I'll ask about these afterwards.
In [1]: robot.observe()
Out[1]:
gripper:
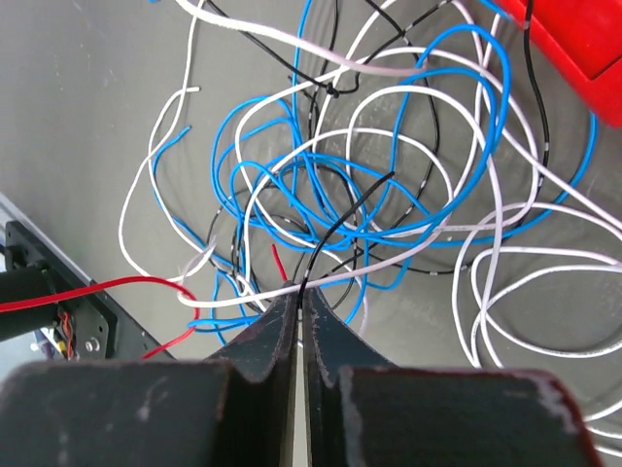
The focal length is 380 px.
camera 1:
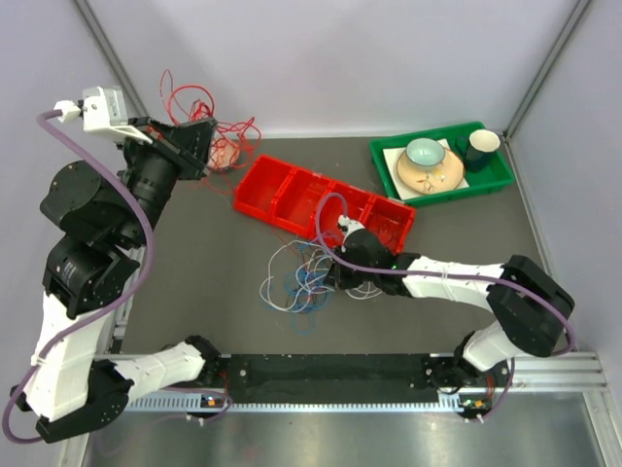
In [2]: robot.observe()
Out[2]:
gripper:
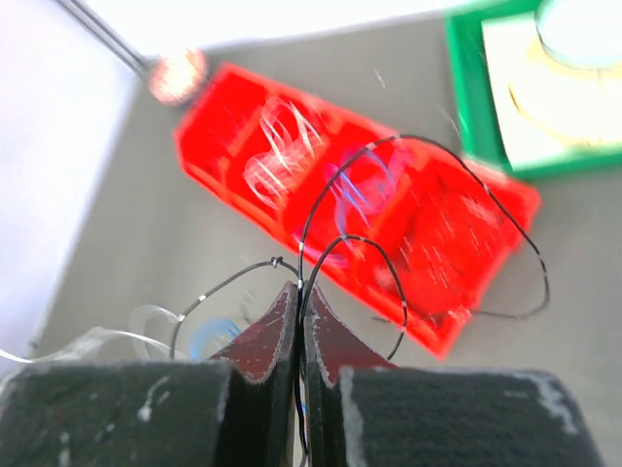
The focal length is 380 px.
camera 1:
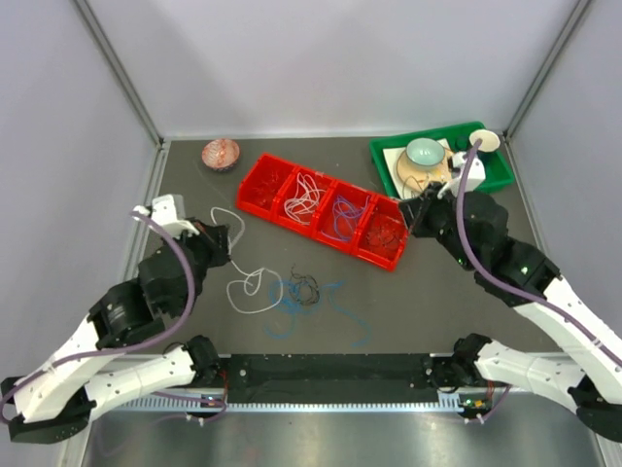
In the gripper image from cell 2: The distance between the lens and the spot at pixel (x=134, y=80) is 35 in.
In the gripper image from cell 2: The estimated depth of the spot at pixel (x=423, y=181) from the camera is 16 in.
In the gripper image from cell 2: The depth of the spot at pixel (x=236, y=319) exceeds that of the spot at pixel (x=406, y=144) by 4 in.
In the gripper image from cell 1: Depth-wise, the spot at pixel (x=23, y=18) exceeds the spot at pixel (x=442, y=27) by 7 in.
